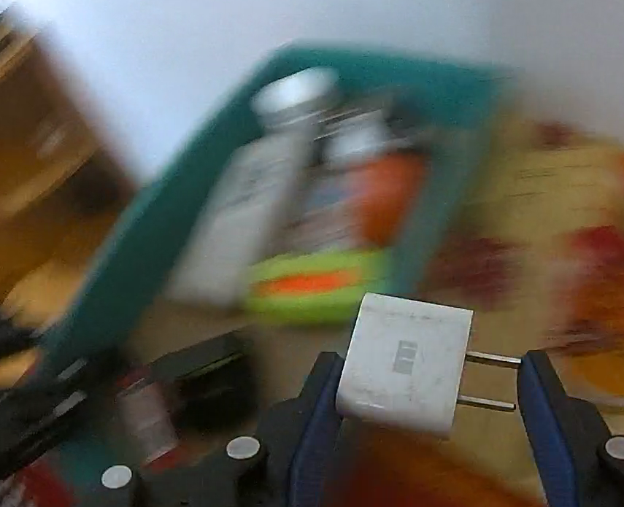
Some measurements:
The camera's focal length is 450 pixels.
1. Let me know the depth of the spot at pixel [400, 121]. A rough figure will do. Spell it out.
Thirty-two centimetres
2. Verify: the spot at pixel [249, 152] has smaller depth from the camera than the spot at pixel [268, 376]. Yes or no?
No
3. Can you see whether the spot at pixel [444, 109] or the spot at pixel [425, 356] is farther from the camera?
The spot at pixel [444, 109]
4. Who's closer to the camera, the spot at pixel [171, 163] or the spot at pixel [119, 14]?
The spot at pixel [171, 163]
5. How far is the spot at pixel [444, 109] away from the spot at pixel [119, 14]? A rough figure will do. Spell it out.
Fifty-one centimetres
6. Distance, the spot at pixel [171, 163] to the spot at pixel [400, 121]? A rough figure will do. Spell it out.
Eighteen centimetres
7. I want to know how far the spot at pixel [249, 152] is from the spot at pixel [425, 356]. A rough figure will do. Spell it out.
Twenty-nine centimetres
